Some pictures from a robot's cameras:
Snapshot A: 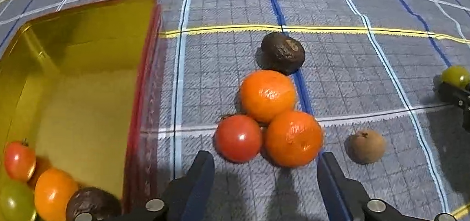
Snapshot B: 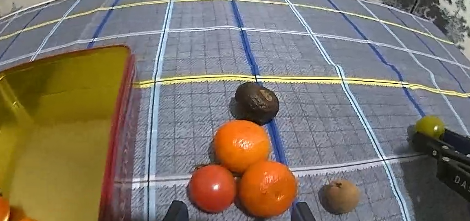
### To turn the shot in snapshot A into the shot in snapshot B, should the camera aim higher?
yes

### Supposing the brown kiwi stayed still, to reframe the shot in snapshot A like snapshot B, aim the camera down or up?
up

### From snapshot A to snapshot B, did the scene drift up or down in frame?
down

